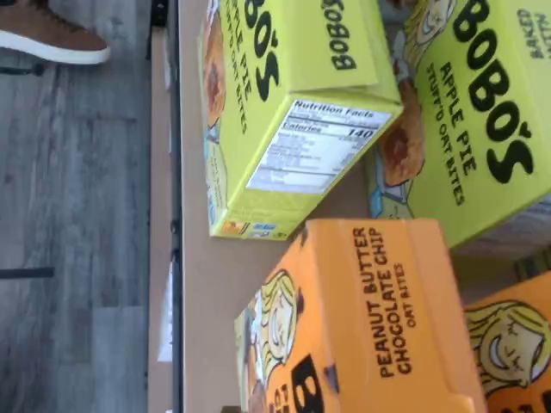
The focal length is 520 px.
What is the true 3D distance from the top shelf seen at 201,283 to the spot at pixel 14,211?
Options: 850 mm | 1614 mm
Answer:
850 mm
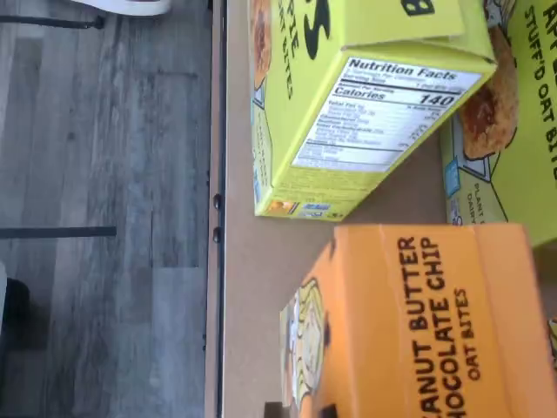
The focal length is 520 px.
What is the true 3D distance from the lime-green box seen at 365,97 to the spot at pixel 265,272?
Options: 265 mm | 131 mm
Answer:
131 mm
